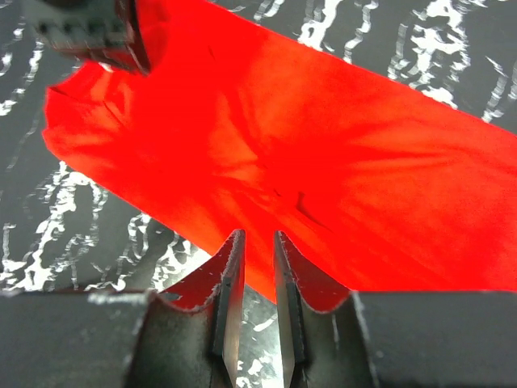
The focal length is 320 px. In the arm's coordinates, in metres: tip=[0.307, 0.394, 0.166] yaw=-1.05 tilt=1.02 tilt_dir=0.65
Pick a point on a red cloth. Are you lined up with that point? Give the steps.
Red cloth: at (252, 131)
Going straight down, the gripper lands at: (290, 239)
Gap right in the image ≈ -0.034 m
Gap up in the image ≈ 0.103 m
Image right, in the arm's axes = (cos(yaw), sin(yaw)) = (cos(-1.05), sin(-1.05)) = (0.498, -0.867)
Image up, in the arm's axes = (-sin(yaw), cos(yaw)) = (0.867, 0.498)
Move = gap right × image right + gap up × image up = -0.034 × (0.498, -0.867) + 0.103 × (0.867, 0.498) = (0.072, 0.081) m
New position = tip + move = (0.307, 0.394) + (0.072, 0.081) = (0.379, 0.475) m
Distance to move = √(0.072² + 0.081²) = 0.108 m
Lined up (within 0.02 m)? 0.108 ≥ 0.02, so no
